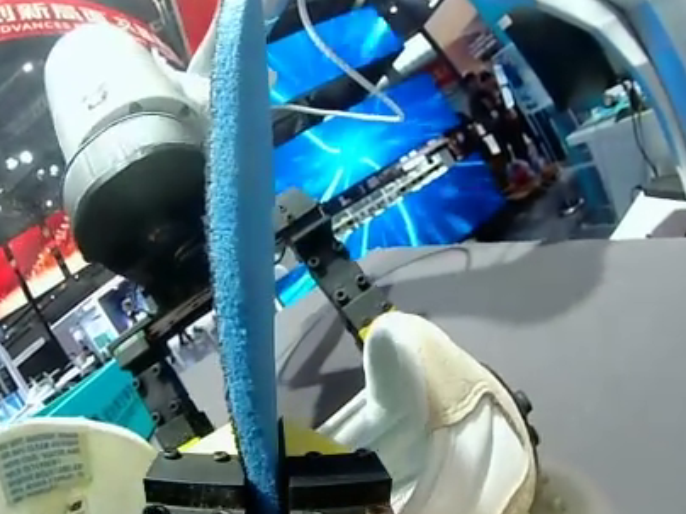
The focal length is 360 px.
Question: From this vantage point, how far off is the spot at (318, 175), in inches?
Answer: 97.8

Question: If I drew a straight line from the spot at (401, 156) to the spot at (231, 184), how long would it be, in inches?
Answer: 108.3

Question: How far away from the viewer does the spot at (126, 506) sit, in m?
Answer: 0.089

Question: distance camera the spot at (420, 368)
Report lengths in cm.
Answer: 10.0

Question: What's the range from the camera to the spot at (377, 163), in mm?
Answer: 2622

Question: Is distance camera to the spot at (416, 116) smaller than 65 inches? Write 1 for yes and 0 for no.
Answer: 0

